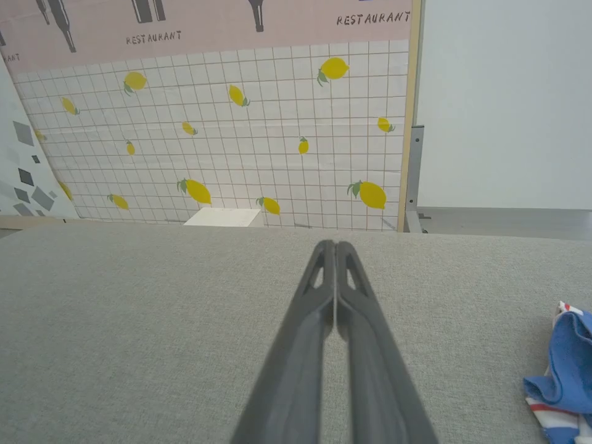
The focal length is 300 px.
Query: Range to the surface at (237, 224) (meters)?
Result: Somewhere near 0.977 m.
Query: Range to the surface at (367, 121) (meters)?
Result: Somewhere near 0.820 m.
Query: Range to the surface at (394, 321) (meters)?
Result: Somewhere near 0.279 m.
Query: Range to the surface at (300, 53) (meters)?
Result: Somewhere near 0.786 m.
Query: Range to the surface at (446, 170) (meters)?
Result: Somewhere near 0.998 m.
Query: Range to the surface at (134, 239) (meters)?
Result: Somewhere near 0.498 m.
